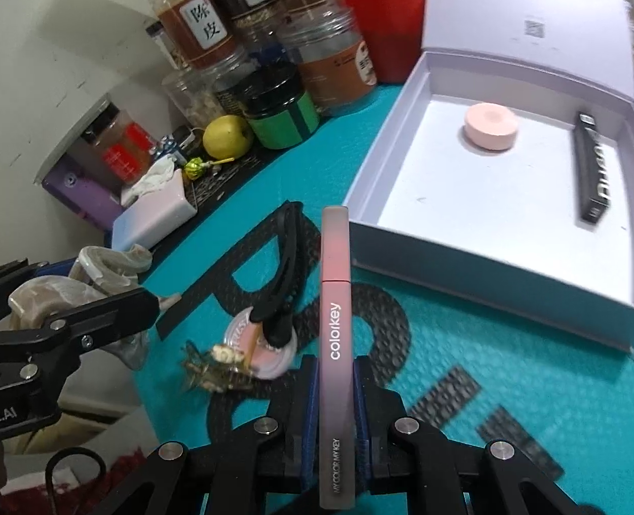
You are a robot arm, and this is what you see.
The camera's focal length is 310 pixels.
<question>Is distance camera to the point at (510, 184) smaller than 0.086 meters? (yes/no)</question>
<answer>No</answer>
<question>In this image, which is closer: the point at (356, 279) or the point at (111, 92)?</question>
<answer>The point at (356, 279)</answer>
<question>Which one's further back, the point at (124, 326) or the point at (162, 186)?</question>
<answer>The point at (162, 186)</answer>
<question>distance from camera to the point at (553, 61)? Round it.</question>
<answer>0.18 meters</answer>
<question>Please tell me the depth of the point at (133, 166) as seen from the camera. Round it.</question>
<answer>0.34 meters</answer>
